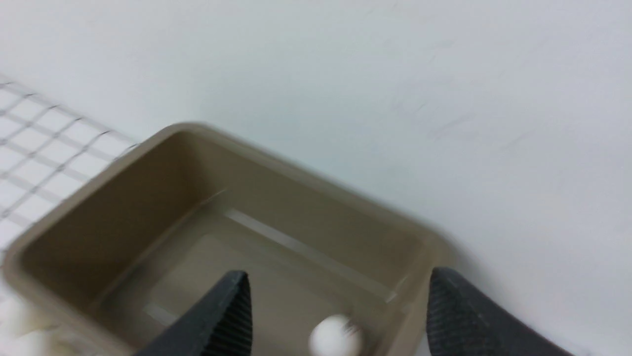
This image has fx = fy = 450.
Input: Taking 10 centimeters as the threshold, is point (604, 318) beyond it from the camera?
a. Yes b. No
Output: a
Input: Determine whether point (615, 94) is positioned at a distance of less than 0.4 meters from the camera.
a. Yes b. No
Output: a
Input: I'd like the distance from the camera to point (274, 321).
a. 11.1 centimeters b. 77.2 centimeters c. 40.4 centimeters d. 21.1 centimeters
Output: c
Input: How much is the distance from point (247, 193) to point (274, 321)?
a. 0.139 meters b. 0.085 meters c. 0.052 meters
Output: a
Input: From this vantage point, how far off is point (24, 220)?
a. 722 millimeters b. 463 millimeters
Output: b
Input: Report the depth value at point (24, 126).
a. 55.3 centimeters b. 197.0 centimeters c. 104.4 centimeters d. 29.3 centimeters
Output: a
